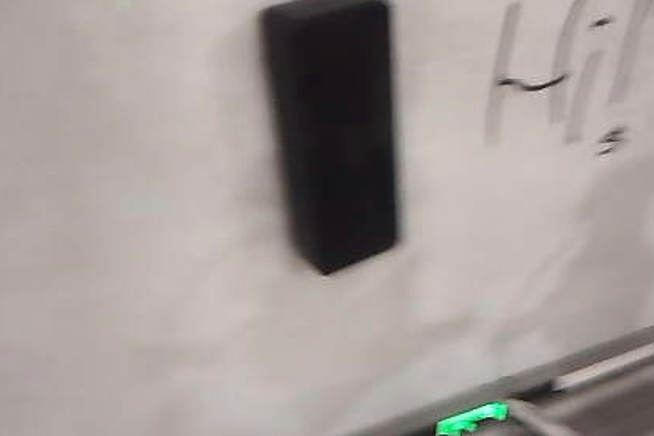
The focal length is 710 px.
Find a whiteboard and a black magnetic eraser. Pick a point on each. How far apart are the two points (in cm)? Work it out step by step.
Whiteboard: at (79, 323), depth ~ 32.7 cm
Black magnetic eraser: at (327, 41), depth ~ 29.5 cm
Gap across the image ~ 16.5 cm
Depth gap = 32.7 - 29.5 = 3.2 cm
Straight-line distance = sqrt(gap across the image**2 + depth gap**2) = sqrt(16.5**2 + 3.2**2) = 16.8 cm
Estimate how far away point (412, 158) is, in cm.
37.9
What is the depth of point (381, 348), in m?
0.444
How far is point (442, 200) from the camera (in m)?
0.406
